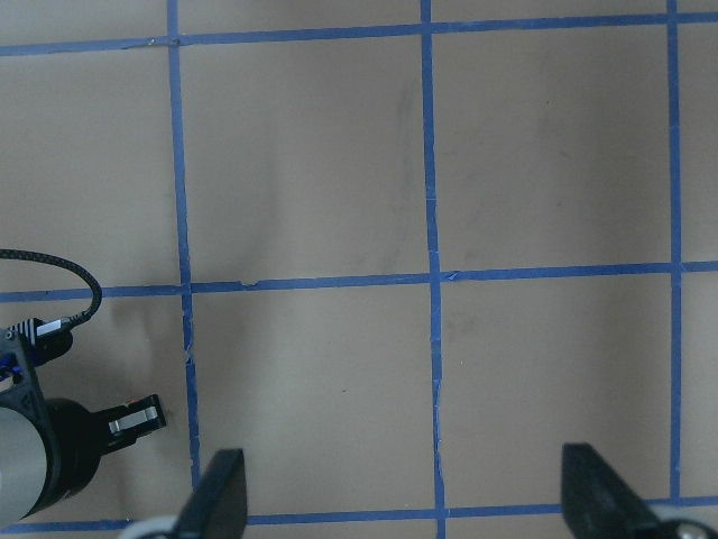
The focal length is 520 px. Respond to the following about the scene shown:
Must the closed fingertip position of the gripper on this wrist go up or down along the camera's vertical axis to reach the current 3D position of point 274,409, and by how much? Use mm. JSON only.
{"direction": "down", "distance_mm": 78}

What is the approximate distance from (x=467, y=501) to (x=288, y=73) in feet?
1.488

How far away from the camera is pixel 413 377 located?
1.684 feet

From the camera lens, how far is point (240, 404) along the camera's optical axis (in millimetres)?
515

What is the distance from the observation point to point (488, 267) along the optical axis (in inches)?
19.97

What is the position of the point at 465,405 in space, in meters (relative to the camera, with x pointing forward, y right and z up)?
(0.514, 0.103, -0.132)

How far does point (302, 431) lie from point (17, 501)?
0.250m

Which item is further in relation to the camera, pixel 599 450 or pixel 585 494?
pixel 599 450

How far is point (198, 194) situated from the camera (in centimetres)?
50.4

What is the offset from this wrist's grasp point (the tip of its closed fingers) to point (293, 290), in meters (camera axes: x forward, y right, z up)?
(0.349, -0.078, 0.040)

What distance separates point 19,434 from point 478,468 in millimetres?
394

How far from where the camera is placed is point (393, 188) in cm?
50.3

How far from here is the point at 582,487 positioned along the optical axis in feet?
0.431

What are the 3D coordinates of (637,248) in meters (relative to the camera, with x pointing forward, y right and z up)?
(0.505, 0.269, 0.023)

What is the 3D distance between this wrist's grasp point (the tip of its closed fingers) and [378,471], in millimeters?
384

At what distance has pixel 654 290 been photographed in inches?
19.97

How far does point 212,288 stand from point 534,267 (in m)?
0.314

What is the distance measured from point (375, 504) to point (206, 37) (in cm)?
48.4

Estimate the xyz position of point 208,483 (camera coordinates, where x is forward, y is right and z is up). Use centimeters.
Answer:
(12.5, -3.7, -5.1)

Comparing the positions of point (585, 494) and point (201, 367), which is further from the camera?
point (201, 367)

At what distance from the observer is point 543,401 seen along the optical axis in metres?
0.514

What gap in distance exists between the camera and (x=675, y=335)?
510 mm

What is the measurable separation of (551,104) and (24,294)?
1.787 feet

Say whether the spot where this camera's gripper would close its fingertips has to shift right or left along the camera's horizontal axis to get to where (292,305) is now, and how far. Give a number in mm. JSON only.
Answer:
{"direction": "left", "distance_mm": 79}
